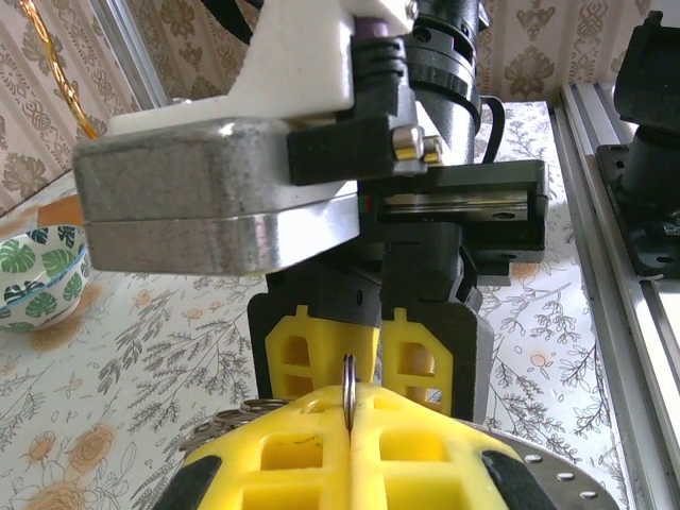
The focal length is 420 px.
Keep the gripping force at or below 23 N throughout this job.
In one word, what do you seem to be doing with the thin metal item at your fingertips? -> Gripping
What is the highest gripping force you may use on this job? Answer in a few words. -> 23 N
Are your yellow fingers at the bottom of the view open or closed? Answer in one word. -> Closed
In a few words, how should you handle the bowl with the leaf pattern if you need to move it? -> Grip the rim gently, keep level
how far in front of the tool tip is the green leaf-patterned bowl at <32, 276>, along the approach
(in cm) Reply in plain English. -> The axial distance from the jaws to the green leaf-patterned bowl at <32, 276> is 28.4cm.
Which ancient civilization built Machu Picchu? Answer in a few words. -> The Inca
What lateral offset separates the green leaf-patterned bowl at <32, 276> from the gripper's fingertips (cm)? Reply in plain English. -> The side-to-side move that centers the gripper on the green leaf-patterned bowl at <32, 276> is 31.0cm left.
